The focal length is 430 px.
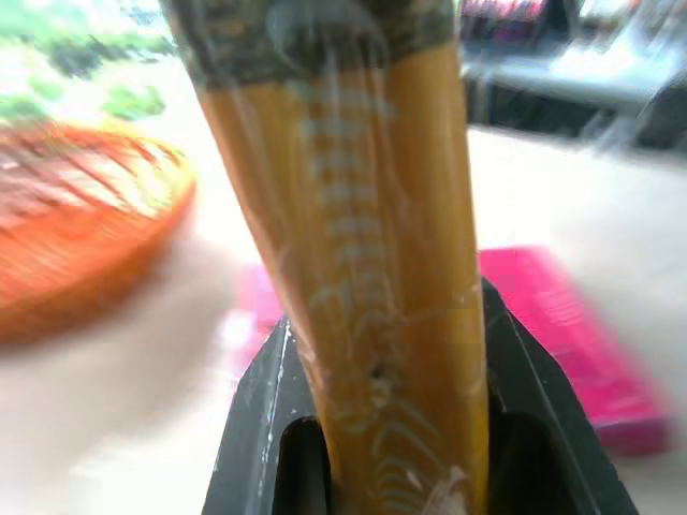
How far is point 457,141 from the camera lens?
66 mm

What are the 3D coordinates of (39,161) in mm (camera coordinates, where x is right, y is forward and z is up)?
(-275, 377, 88)

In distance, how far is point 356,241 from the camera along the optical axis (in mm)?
69

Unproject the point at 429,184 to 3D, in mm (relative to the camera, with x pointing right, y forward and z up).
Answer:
(13, 66, 12)

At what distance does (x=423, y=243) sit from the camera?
6.9cm

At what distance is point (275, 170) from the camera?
0.066 meters

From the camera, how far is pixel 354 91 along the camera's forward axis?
0.199ft

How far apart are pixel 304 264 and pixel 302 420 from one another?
0.024m

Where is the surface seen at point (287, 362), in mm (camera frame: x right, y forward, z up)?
(-9, 71, -17)

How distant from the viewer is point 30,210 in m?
0.357

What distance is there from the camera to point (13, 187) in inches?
14.21

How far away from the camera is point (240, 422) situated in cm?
6.2

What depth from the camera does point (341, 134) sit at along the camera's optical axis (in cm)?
6.3

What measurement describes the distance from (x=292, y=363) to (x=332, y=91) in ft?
0.142

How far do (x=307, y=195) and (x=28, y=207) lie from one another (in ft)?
1.296
